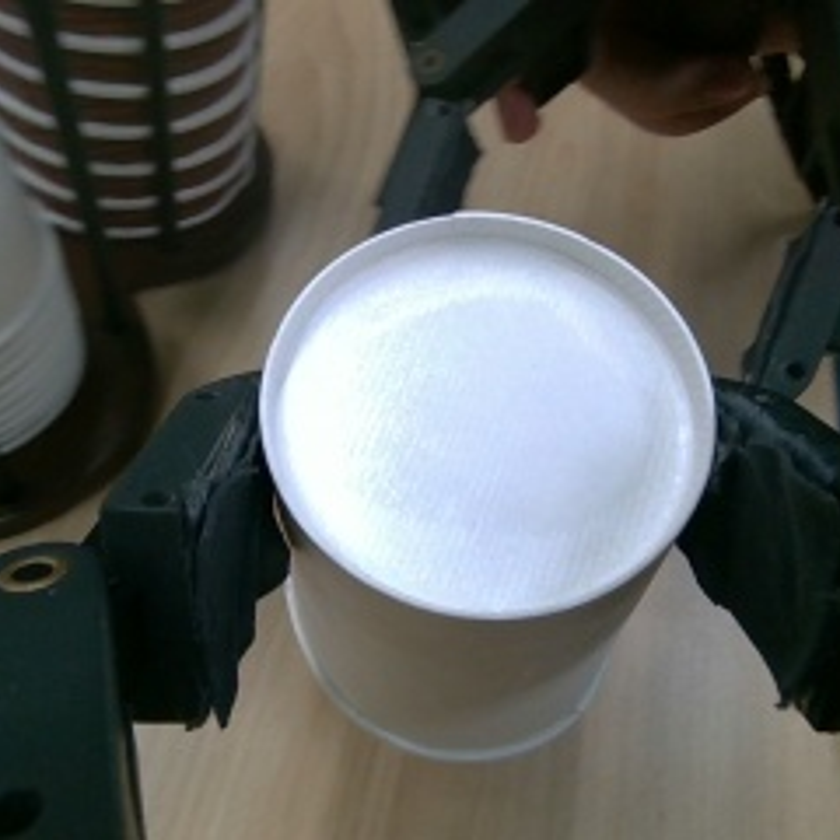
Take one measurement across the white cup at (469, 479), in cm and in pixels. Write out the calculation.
Actual span ≈ 5.0 cm
Endpoints: (269, 371), (650, 578)
Span in the image = √((650 - 269)² + (578 - 371)²) = 434 px
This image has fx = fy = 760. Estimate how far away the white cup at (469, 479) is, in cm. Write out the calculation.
Distance from the camera = focal length · actual span / span in the image = 760 · 5.0 / 434 = 8.8 cm
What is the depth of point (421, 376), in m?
0.094
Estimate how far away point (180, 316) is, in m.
0.265
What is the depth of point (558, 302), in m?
0.099
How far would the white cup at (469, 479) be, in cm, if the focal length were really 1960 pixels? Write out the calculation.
Distance from the camera = focal length · actual span / span in the image = 1960 · 5.0 / 434 = 22.6 cm
